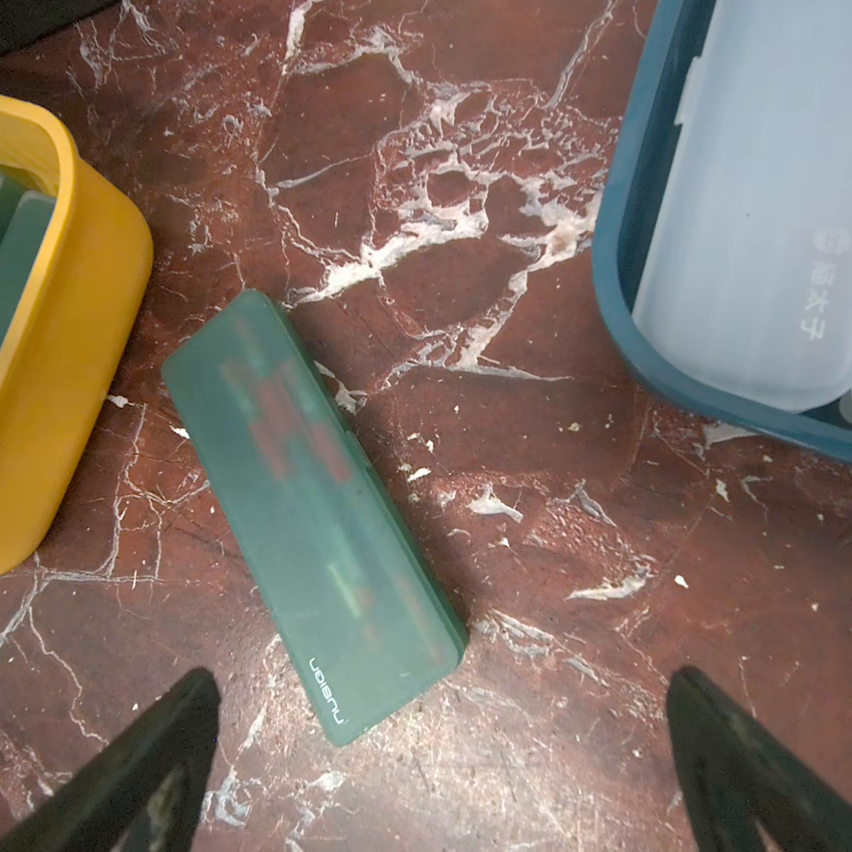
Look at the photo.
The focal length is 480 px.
Q: Figure out the three-component gripper-frame offset to the blue tray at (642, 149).
A: right: 6.9 centimetres, up: 9.2 centimetres, forward: 12.4 centimetres
